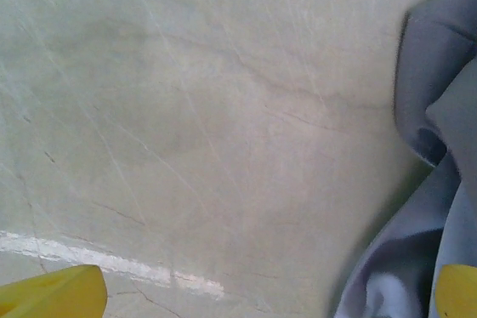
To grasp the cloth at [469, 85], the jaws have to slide right.
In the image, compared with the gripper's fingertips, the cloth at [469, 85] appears higher.
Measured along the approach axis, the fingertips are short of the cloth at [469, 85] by 8.0 centimetres.
